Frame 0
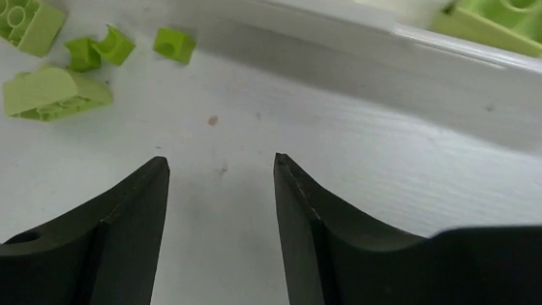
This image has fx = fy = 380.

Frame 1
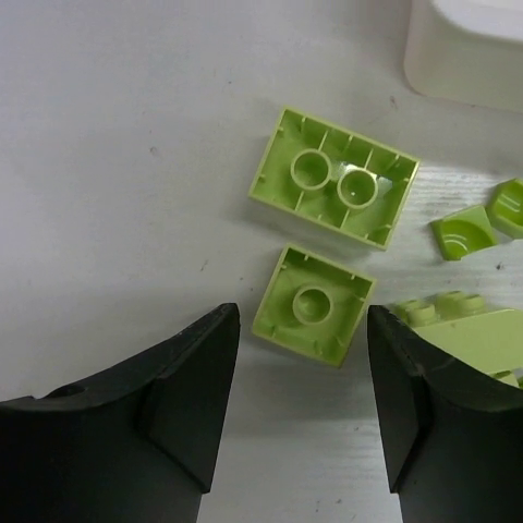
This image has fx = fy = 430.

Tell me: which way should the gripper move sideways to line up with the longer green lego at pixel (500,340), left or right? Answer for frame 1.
right
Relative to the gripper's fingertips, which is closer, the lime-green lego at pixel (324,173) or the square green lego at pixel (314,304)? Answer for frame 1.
square green lego
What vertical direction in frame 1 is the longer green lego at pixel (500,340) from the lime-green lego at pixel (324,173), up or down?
down
